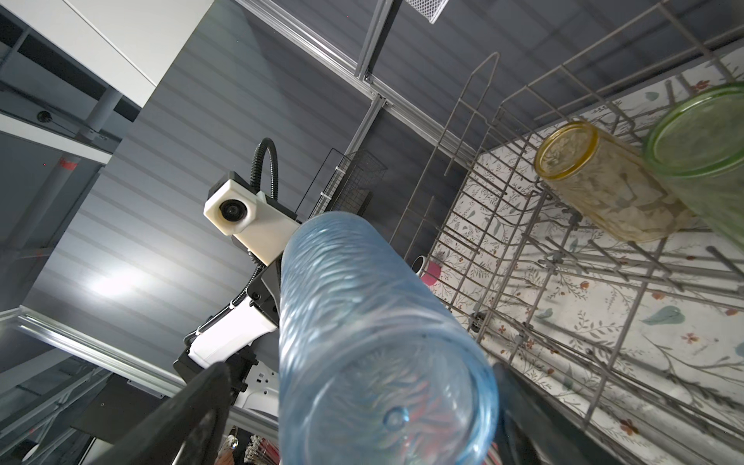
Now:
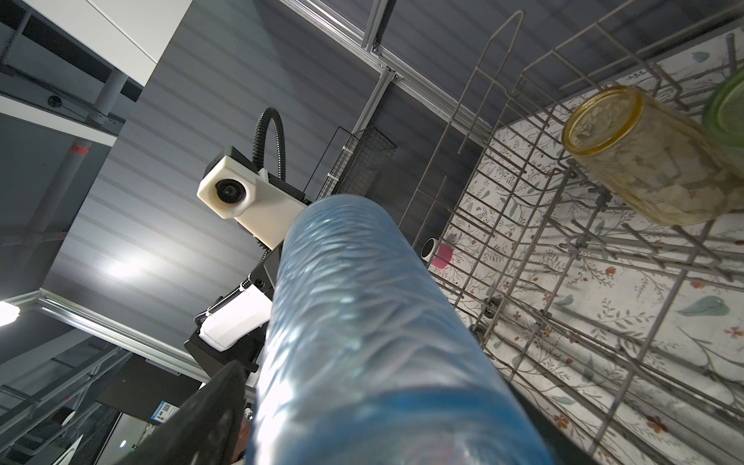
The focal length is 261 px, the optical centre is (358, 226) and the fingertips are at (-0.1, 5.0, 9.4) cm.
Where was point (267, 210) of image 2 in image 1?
[265, 227]
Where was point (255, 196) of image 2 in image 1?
[256, 214]
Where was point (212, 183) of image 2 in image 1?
[218, 203]
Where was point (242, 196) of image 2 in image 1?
[244, 214]
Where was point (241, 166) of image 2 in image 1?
[244, 188]
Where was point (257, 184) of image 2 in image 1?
[258, 204]
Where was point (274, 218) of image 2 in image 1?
[271, 236]
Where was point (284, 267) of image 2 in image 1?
[290, 269]
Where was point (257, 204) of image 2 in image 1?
[256, 222]
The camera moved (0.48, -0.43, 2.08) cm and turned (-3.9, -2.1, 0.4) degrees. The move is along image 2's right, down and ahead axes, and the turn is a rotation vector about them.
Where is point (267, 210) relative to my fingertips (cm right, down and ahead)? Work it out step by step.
Match in image 1: (265, 227)
Lens distortion: small
With the camera's turn undone = (265, 227) rotated by (3.9, 2.1, -0.4) degrees = (275, 210)
Disparity in x = 275 - 267 = 8 px, too small to triangulate
Depth ~ 21.5 cm
Right of the camera = (x - centre x) * depth / focal length = (267 - 358) * 21.5 / 261 = -7.5 cm
Down from the camera = (y - centre y) * depth / focal length = (210 - 226) * 21.5 / 261 = -1.3 cm
Offset = (right, down, depth) - fingertips = (-7.5, -1.3, 21.5) - (-0.1, 5.0, 9.4) = (-7.4, -6.3, 12.1) cm
Between the fingers? no
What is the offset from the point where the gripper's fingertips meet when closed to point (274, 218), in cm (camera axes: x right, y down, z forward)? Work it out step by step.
Match in image 1: (271, 236)
Lens distortion: small
With the camera's turn undone = (271, 236) rotated by (3.9, 2.1, -0.4) degrees = (282, 219)
Disparity in x = 282 - 274 = 8 px, too small to triangulate
Depth ~ 22.1 cm
Right of the camera = (x - centre x) * depth / focal length = (274 - 358) * 22.1 / 261 = -7.1 cm
Down from the camera = (y - centre y) * depth / focal length = (218 - 226) * 22.1 / 261 = -0.7 cm
Offset = (right, down, depth) - fingertips = (-7.1, -0.7, 22.1) - (-0.1, 5.0, 9.4) = (-7.0, -5.7, 12.7) cm
Between the fingers? no
